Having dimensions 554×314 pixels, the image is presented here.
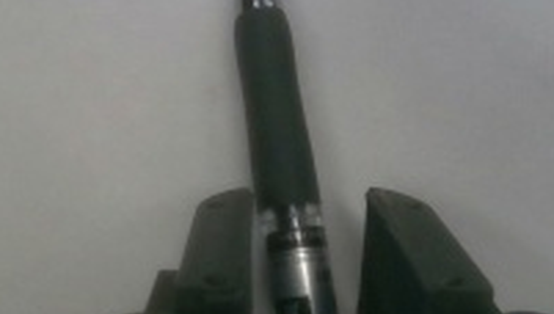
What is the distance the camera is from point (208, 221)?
0.280 feet

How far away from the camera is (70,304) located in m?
0.113

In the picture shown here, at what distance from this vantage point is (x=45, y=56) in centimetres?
12.5

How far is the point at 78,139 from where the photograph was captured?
121 millimetres

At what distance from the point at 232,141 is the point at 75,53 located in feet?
0.126

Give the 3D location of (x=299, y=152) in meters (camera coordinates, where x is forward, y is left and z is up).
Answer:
(0.111, -0.004, 0.001)

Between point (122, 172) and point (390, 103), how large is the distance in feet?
0.182

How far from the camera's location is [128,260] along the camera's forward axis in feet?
0.379

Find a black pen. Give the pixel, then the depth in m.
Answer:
[279,125], 0.112 m

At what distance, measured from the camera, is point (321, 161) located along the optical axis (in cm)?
12.0

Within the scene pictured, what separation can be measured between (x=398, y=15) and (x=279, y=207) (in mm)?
50

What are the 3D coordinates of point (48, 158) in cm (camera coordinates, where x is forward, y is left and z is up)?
(12.0, 4.7, 0.0)

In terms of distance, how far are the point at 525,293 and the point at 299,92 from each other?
58 millimetres

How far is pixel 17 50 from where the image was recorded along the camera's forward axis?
0.412 feet

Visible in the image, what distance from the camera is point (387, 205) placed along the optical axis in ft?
0.292

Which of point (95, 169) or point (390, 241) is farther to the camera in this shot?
point (95, 169)

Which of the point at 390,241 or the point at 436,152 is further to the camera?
the point at 436,152
